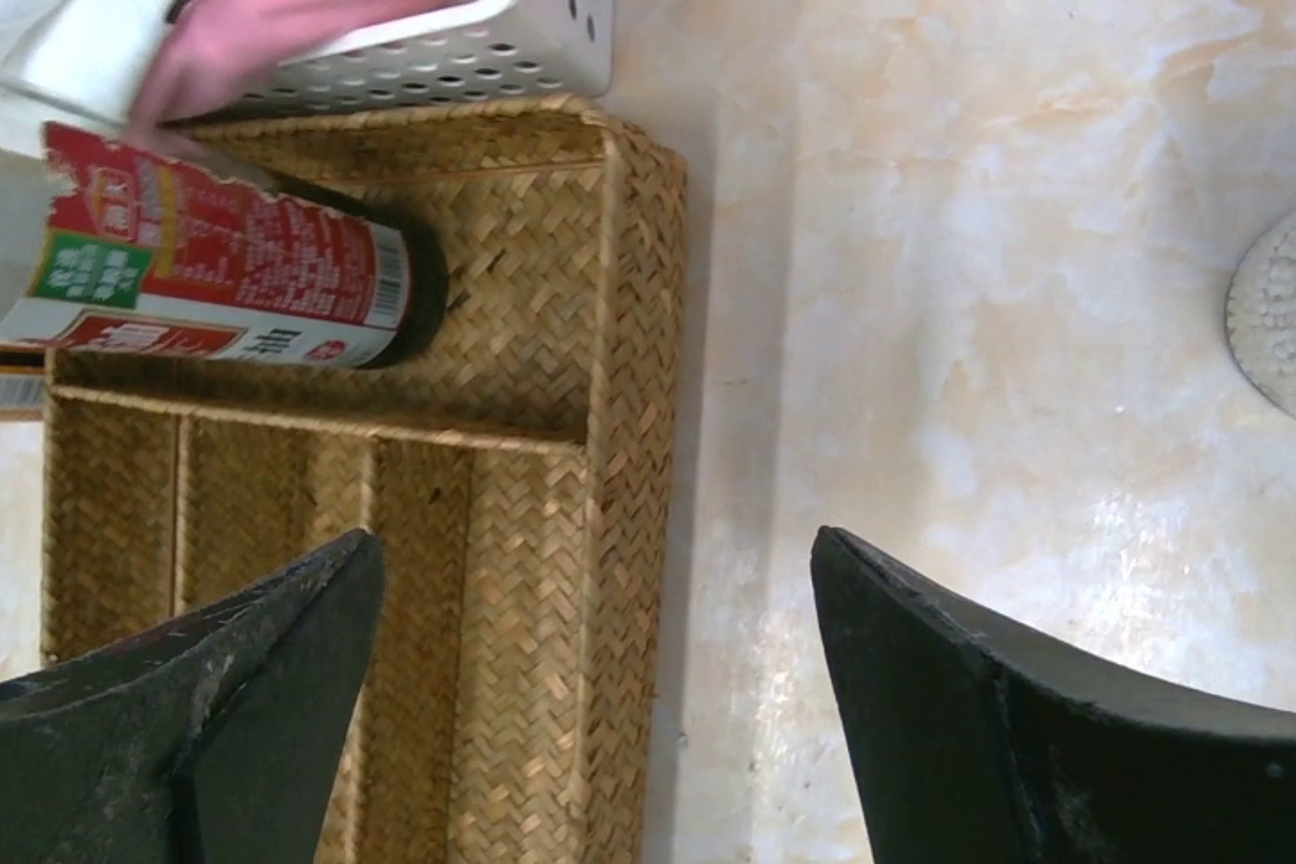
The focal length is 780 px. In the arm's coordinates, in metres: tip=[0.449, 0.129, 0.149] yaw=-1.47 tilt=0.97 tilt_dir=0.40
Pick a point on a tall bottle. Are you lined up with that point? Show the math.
Tall bottle: at (58, 233)
Going straight down, the gripper lands at: (752, 510)
Offset right in the image ≈ -0.121 m
Offset up in the image ≈ 0.068 m
Image right, in the arm's axes = (cos(yaw), sin(yaw)) = (cos(-1.47), sin(-1.47)) = (0.101, -0.995)
Image up, in the arm's axes = (-sin(yaw), cos(yaw)) = (0.995, 0.101)
Move = offset right · image right + offset up · image up = -0.121 · (0.101, -0.995) + 0.068 · (0.995, 0.101) = (0.055, 0.127) m
Goal = tip + move = (0.449, 0.129) + (0.055, 0.127) = (0.504, 0.256) m
Distance to move = √(0.055² + 0.127²) = 0.138 m
Lined up (within 0.02 m)? 0.138 ≥ 0.02, so no
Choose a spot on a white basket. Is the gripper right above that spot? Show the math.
White basket: at (486, 49)
Going straight down, the gripper lands at: (752, 510)
Offset right in the image ≈ -0.066 m
Offset up in the image ≈ 0.143 m
Image right, in the arm's axes = (cos(yaw), sin(yaw)) = (cos(-1.47), sin(-1.47)) = (0.101, -0.995)
Image up, in the arm's axes = (-sin(yaw), cos(yaw)) = (0.995, 0.101)
Move = offset right · image right + offset up · image up = -0.066 · (0.101, -0.995) + 0.143 · (0.995, 0.101) = (0.136, 0.080) m
Goal = tip + move = (0.449, 0.129) + (0.136, 0.080) = (0.585, 0.209) m
Distance to move = √(0.136² + 0.080²) = 0.158 m
Lined up (within 0.02 m)? 0.158 ≥ 0.02, so no
